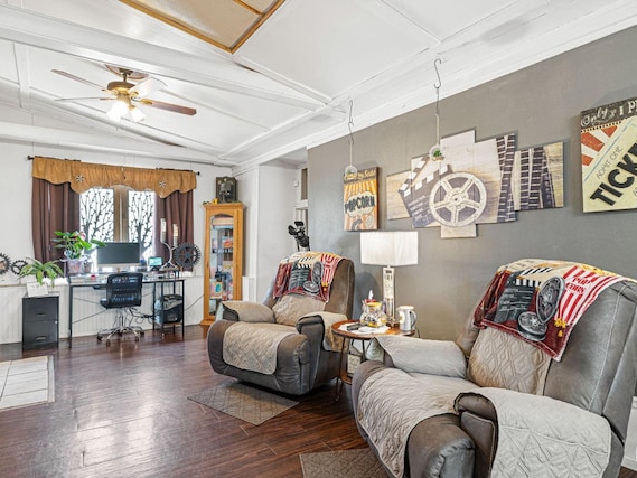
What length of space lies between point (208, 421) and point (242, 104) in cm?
296

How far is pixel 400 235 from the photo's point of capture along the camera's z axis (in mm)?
2802

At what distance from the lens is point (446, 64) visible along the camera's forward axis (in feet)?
9.20

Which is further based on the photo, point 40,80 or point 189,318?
point 189,318

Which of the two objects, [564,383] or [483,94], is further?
[483,94]

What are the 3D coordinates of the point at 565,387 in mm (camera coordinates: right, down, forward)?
(1001, 602, 1586)

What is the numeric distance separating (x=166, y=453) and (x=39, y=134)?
4396 mm

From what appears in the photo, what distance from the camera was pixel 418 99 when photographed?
326 cm

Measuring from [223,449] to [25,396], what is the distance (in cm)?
193

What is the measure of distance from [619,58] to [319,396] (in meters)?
2.91

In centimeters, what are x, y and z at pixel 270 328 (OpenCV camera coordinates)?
(-39, 73, 323)

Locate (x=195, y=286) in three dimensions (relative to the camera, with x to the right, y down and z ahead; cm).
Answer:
(-189, 72, 607)

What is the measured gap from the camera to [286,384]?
115 inches

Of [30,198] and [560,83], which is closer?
[560,83]

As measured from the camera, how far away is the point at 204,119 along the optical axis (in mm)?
4627

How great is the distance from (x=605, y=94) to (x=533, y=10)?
61cm

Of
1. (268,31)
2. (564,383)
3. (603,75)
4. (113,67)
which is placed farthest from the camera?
(113,67)

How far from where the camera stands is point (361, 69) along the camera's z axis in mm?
3019

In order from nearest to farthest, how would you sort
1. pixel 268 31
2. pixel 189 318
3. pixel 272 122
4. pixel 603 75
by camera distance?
pixel 603 75 → pixel 268 31 → pixel 272 122 → pixel 189 318

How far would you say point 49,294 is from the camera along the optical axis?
4.77 m

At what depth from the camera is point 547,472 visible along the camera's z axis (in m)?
1.38

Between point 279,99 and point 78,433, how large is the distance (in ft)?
9.50

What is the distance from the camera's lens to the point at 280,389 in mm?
2963
